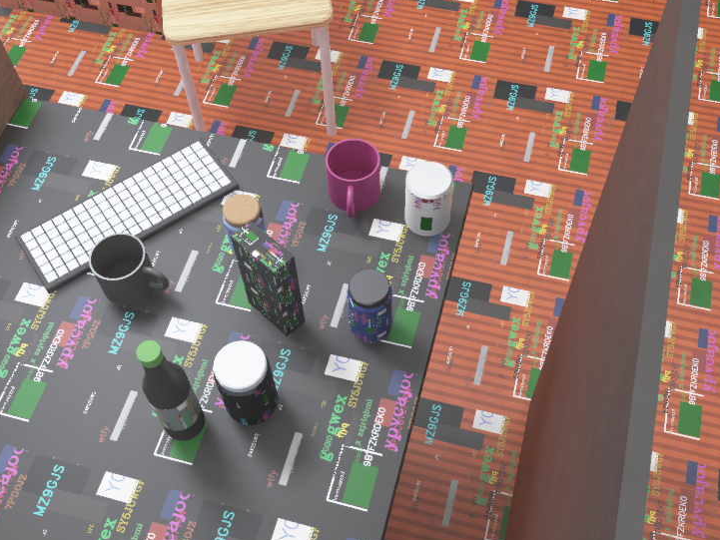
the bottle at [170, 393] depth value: 1.16m
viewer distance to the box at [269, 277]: 1.23m
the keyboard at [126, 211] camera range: 1.48m
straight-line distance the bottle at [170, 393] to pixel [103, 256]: 0.34m
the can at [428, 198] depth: 1.36m
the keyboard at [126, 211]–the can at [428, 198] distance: 0.51m
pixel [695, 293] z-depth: 2.35m
